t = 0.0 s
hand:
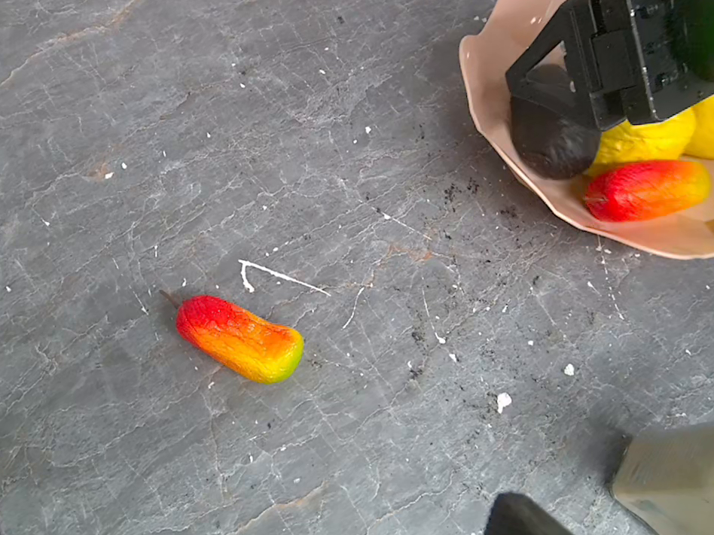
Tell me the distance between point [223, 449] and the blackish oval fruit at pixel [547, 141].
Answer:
11.7 in
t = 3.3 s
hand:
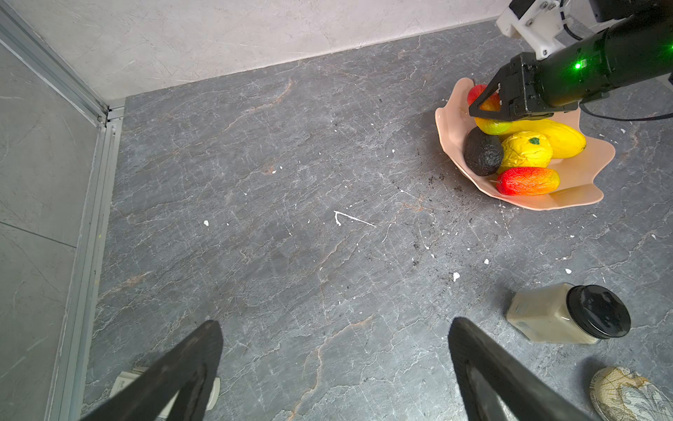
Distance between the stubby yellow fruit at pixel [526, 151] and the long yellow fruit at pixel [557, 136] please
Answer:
2.3 in
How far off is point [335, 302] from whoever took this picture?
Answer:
12.4 in
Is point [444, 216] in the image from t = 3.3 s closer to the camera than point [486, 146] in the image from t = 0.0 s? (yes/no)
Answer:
yes
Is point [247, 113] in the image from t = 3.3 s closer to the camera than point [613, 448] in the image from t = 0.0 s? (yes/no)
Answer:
no
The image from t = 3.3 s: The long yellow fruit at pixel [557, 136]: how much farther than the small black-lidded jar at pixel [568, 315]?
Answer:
5.2 in
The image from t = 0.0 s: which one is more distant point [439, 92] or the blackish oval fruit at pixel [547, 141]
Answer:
point [439, 92]
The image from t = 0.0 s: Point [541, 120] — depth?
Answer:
15.5 in
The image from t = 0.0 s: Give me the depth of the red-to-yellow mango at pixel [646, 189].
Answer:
15.0 in
